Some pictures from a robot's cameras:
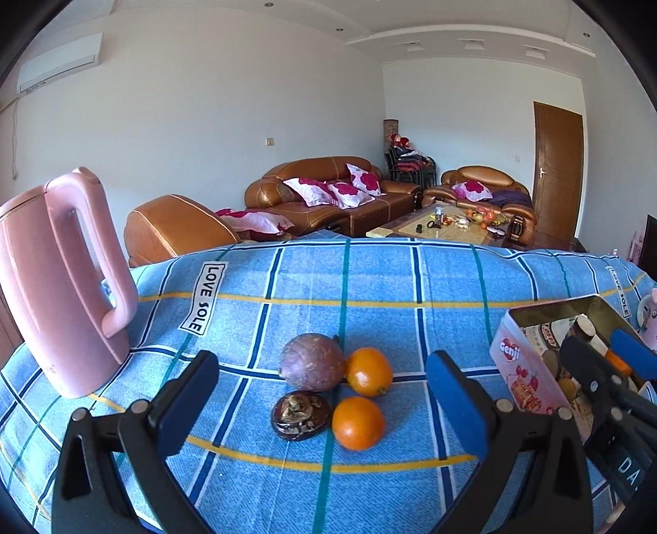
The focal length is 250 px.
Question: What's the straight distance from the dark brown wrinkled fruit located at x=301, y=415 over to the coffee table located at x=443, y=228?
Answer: Around 1.6 m.

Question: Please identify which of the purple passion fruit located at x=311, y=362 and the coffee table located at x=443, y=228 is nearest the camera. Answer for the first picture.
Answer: Should be the purple passion fruit.

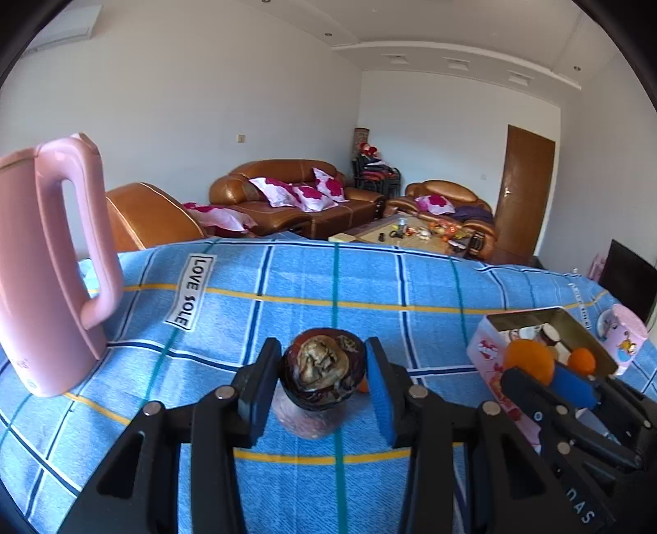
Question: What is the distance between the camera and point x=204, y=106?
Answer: Maybe 1.7 m.

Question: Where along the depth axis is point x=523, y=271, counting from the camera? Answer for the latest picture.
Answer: 0.3 m.

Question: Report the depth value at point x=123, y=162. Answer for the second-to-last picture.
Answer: The camera is 1.3 m from point x=123, y=162.

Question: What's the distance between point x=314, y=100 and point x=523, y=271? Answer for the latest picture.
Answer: Straight line: 3.5 m.

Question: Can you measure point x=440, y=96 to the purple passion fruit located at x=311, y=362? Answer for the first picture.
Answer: roughly 4.5 m

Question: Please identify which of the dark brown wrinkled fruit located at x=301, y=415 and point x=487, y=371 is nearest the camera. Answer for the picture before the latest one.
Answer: That's the dark brown wrinkled fruit located at x=301, y=415.

